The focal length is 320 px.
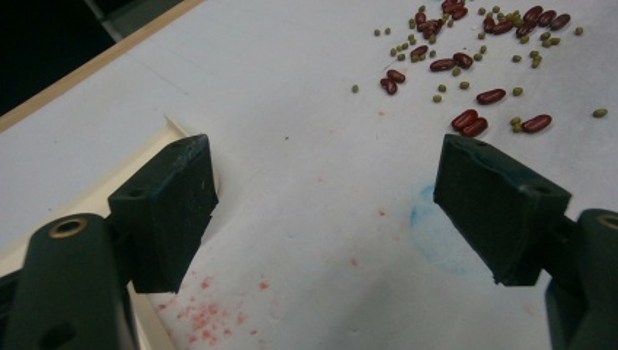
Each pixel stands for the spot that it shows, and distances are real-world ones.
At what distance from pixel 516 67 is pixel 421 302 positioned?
0.526 feet

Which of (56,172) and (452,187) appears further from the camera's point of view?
(56,172)

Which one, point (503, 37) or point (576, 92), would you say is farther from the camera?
point (503, 37)

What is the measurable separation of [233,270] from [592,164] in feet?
0.604

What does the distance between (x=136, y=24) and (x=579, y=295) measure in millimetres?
1819

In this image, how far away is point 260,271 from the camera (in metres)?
0.161

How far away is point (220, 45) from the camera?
31.4cm

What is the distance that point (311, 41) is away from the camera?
27.6 centimetres

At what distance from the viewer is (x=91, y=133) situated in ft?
0.917

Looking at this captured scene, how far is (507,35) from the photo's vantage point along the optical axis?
21.7cm

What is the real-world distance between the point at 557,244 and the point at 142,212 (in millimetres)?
95

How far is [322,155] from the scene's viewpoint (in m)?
0.196

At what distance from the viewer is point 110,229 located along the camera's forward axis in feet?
0.238

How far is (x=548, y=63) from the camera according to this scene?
0.193m

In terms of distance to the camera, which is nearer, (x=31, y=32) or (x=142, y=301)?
(x=142, y=301)

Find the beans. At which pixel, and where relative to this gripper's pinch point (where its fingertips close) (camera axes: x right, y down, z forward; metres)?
[462, 60], offset (0.096, -0.071, 0.099)

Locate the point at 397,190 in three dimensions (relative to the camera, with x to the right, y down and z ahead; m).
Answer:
(0.047, 0.008, 0.169)

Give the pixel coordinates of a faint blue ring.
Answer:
[437,234]

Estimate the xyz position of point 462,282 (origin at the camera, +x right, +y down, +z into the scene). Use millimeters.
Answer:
(66, 46, 135)
